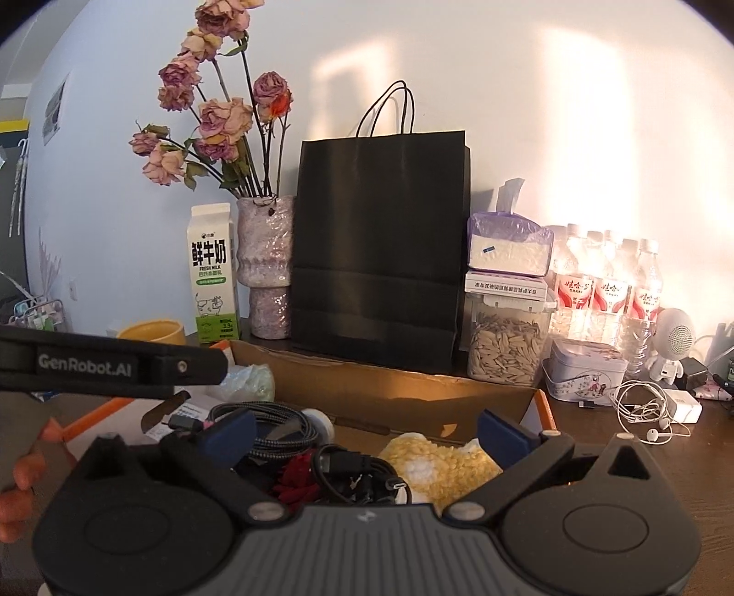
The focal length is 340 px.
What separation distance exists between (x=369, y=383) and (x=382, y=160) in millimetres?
299

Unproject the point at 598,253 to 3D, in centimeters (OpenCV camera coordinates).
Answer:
(33.8, -11.3, 41.0)

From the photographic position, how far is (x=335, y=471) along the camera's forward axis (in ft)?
0.583

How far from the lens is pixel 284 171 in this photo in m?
0.556

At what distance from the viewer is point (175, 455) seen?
71 millimetres

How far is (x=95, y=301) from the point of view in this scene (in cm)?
101.6

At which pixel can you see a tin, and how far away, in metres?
(587, 369), 0.363 metres

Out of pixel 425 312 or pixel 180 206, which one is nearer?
pixel 425 312

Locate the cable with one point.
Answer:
(275, 427)

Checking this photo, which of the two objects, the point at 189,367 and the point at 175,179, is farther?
the point at 175,179

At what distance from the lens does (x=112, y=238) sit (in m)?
0.871

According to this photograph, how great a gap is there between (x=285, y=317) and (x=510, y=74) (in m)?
0.557

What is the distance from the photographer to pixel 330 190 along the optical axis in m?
0.459

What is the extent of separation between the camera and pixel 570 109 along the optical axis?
0.376 metres

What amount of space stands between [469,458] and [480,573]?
0.179m

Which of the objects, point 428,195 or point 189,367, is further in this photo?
point 428,195

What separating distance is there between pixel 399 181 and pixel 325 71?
316 mm

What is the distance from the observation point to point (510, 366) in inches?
16.38

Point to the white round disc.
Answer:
(321, 420)

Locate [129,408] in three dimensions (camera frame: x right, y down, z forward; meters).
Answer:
(-0.199, 0.064, 0.228)
